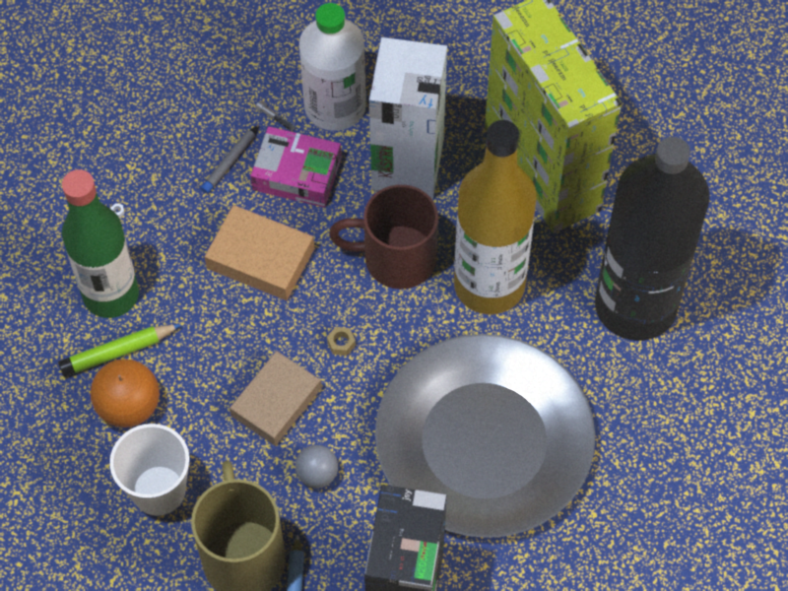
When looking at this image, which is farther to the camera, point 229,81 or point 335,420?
point 229,81

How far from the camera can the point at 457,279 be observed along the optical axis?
200.3 centimetres

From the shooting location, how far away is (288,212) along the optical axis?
2.08m

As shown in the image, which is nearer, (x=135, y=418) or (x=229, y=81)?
(x=135, y=418)

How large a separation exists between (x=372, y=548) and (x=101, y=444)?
0.37 meters

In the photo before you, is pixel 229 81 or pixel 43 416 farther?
pixel 229 81

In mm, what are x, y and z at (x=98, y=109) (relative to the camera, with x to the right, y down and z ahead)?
(-328, -206, 2140)

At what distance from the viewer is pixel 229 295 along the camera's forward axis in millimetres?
2035

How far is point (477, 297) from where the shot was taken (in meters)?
2.00

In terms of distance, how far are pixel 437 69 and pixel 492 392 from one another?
0.34m

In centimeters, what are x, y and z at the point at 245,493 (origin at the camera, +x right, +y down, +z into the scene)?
(-14.2, 19.0, 184.6)

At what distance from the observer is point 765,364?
1997 mm

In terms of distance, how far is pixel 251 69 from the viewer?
216.4 cm

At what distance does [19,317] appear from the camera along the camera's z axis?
202.5 centimetres

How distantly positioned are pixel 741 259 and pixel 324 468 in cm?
50.8

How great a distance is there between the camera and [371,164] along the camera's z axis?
6.705ft

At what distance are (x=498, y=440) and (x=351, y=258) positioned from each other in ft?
0.86
